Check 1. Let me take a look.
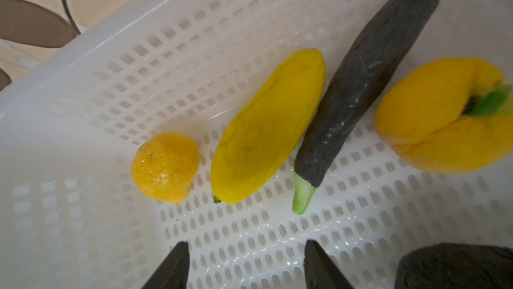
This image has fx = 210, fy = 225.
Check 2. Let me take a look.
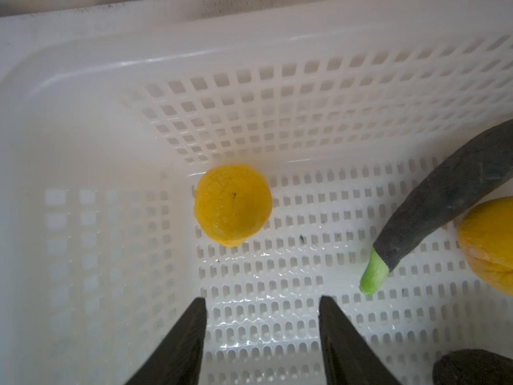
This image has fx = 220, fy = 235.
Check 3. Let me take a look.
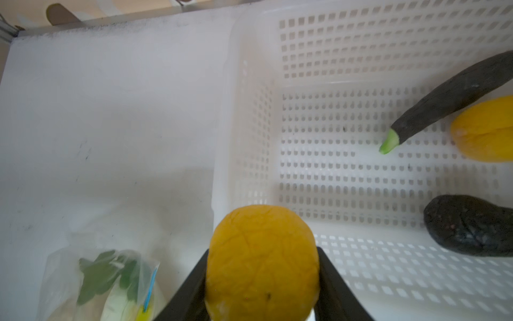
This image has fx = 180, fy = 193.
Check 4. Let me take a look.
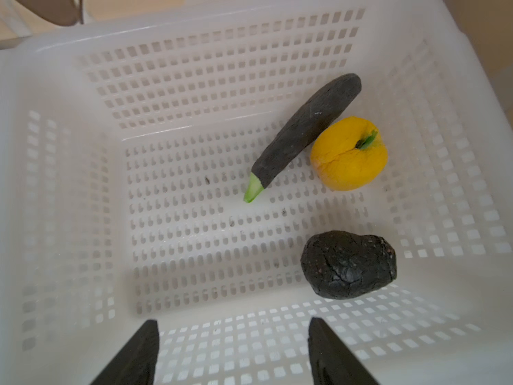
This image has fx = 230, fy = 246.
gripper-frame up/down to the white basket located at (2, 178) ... Up: 3.0 centimeters.
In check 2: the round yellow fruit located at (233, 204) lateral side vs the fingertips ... Left.
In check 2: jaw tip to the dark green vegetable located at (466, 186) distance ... 15.4 centimeters.
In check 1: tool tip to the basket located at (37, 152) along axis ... 6.8 centimeters.
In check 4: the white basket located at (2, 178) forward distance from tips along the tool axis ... 8.3 centimeters.
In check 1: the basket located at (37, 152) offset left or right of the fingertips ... Left: 14.9 centimeters.
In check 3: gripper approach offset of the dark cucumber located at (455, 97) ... 14.0 centimeters.
